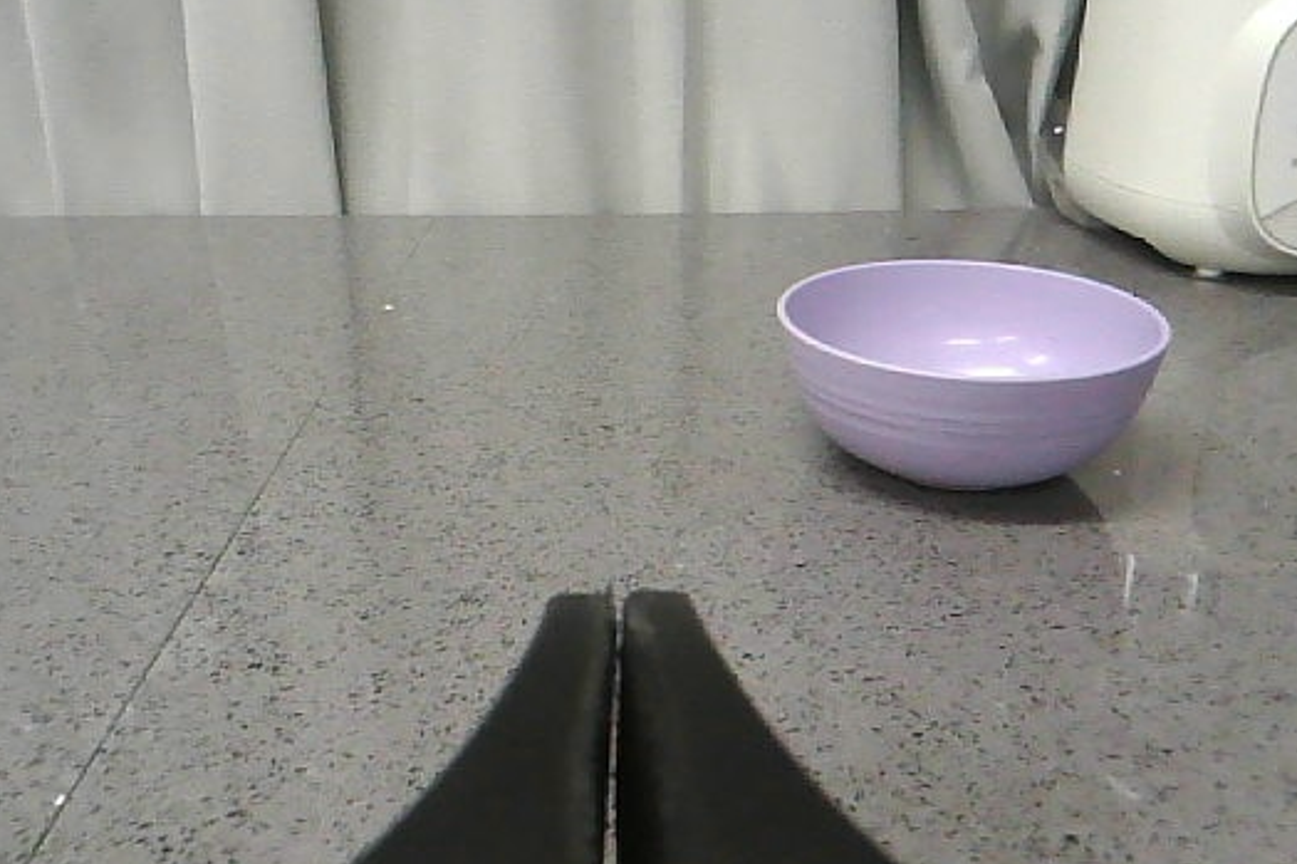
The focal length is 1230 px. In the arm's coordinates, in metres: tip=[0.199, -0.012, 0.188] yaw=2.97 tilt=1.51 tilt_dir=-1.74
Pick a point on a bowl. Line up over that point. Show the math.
Bowl: at (1023, 380)
Going straight down, the gripper lands: below the image
Error right in the image ≈ 0.126 m
Error up in the image ≈ 0.246 m
Image right, in the arm's axes = (cos(yaw), sin(yaw)) = (cos(2.97), sin(2.97)) = (-0.985, 0.171)
Image up, in the arm's axes = (-sin(yaw), cos(yaw)) = (-0.171, -0.985)
Move = error right × image right + error up × image up = 0.126 × (-0.985, 0.171) + 0.246 × (-0.171, -0.985) = (-0.166, -0.221) m
Goal = tip + move = (0.199, -0.012) + (-0.166, -0.221) = (0.033, -0.233) m
Distance to move = √((-0.166)² + (-0.221)²) = 0.276 m
Lined up before moving (within 0.02 m)? 0.276 ≥ 0.02, so no
